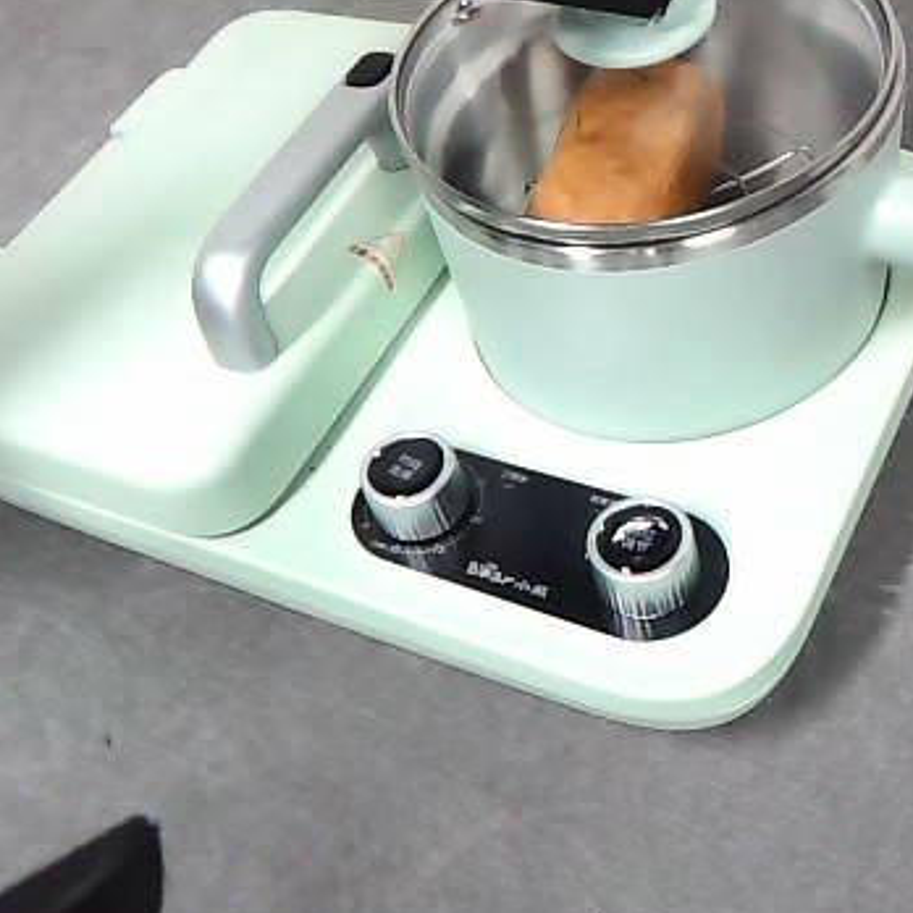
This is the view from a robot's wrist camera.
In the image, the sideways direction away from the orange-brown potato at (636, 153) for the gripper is left.
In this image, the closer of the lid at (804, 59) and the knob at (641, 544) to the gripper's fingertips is the knob.
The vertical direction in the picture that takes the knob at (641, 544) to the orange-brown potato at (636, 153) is up.
